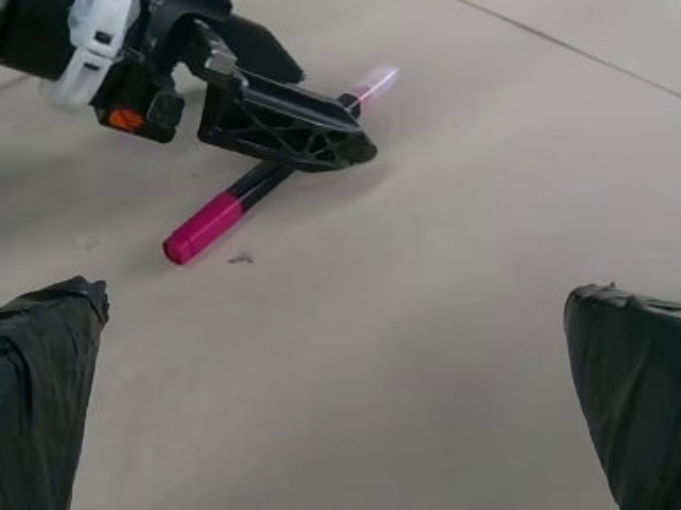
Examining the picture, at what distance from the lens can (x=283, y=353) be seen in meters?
0.20

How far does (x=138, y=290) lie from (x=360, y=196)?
83 mm

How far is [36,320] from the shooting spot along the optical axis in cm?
7.7

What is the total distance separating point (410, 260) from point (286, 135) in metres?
0.06

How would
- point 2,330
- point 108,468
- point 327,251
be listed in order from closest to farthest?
point 2,330, point 108,468, point 327,251

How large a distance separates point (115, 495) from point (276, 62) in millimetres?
172

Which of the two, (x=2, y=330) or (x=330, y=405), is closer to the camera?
(x=2, y=330)

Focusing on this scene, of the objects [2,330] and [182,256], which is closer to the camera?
[2,330]

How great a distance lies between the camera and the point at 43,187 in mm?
248

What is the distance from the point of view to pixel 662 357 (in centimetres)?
8.0

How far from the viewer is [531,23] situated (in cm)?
33.9

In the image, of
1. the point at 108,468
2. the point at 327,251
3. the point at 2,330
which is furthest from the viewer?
the point at 327,251

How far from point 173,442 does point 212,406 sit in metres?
0.01

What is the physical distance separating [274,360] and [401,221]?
0.07m

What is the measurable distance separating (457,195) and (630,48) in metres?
0.13

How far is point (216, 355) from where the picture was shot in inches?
7.78

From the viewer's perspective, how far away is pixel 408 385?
188 millimetres

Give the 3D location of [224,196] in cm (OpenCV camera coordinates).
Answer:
(-4.0, -2.0, 23.7)

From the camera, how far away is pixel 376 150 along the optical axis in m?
0.26

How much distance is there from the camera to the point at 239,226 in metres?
0.24

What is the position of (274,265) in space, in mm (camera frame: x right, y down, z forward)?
(-21, 3, 223)

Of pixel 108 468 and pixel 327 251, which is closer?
pixel 108 468

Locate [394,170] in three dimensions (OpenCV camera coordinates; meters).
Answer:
(0.019, -0.031, 0.256)
